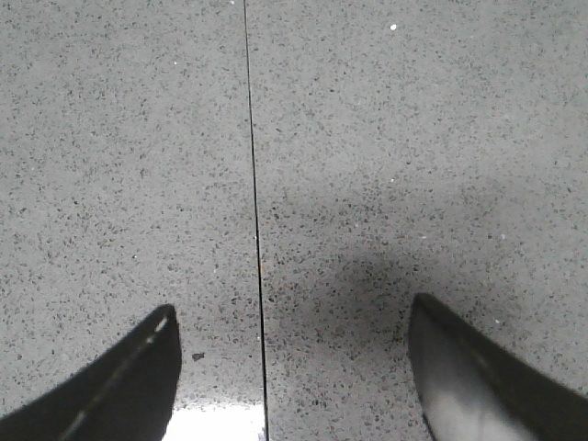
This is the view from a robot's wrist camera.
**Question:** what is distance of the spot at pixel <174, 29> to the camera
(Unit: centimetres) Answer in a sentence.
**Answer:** The camera sees the spot at pixel <174, 29> at a depth of 34.1 cm.

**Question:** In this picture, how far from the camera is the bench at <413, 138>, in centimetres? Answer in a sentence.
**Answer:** In this image, the depth of the bench at <413, 138> is roughly 32.2 cm.

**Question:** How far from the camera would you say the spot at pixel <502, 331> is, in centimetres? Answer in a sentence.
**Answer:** The distance between the lens and the spot at pixel <502, 331> is 28.8 cm.

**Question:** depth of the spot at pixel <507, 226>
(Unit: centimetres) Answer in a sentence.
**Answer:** Seen from the camera, the spot at pixel <507, 226> lies at a depth of 30.6 cm.

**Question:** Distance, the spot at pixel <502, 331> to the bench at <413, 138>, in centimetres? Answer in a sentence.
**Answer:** Measured in 3D, the distance from the spot at pixel <502, 331> to the bench at <413, 138> is 14.0 cm.

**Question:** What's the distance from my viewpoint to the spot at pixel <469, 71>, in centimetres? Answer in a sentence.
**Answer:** Along the camera's viewing axis, the spot at pixel <469, 71> is 33.7 cm out.

